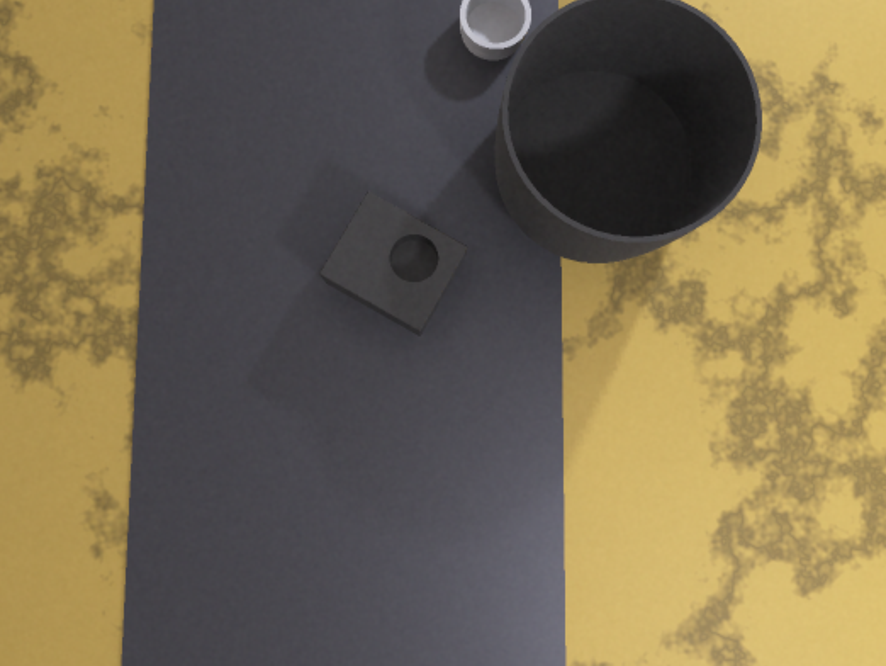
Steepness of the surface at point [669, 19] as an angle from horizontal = 89 deg
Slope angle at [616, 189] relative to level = 0 deg
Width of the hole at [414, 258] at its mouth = 2.5 cm
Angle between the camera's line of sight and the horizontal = 85 deg
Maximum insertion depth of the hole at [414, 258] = 1.5 cm
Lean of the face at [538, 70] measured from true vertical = 4 deg
